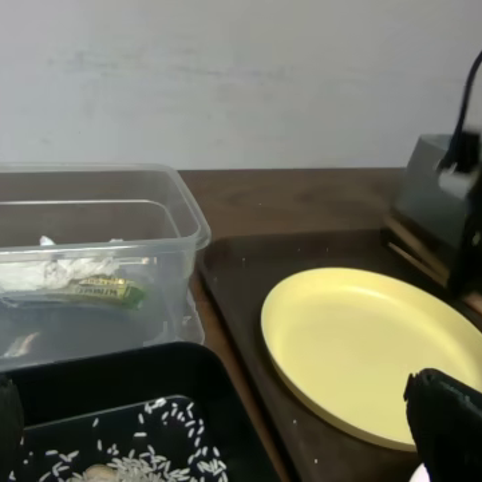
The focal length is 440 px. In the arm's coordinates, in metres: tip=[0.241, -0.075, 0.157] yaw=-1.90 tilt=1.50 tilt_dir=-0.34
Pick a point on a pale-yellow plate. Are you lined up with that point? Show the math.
Pale-yellow plate: at (358, 328)
Where the gripper would land if it went straight down: below the image
Error right in the image: about 0.149 m
Error up in the image: about 0.217 m
Image right, in the arm's axes = (cos(yaw), sin(yaw)) = (cos(-1.90), sin(-1.90)) = (-0.323, -0.946)
Image up, in the arm's axes = (-sin(yaw), cos(yaw)) = (0.946, -0.323)
Move = error right * image right + error up * image up = 0.149 * (-0.323, -0.946) + 0.217 * (0.946, -0.323) = (0.157, -0.211) m
Goal = tip + move = (0.241, -0.075) + (0.157, -0.211) = (0.398, -0.286) m
Distance to move = sqrt(0.157^2 + (-0.211)^2) = 0.263 m
Lined up (within 0.02 m)? 0.263 >= 0.02, so no
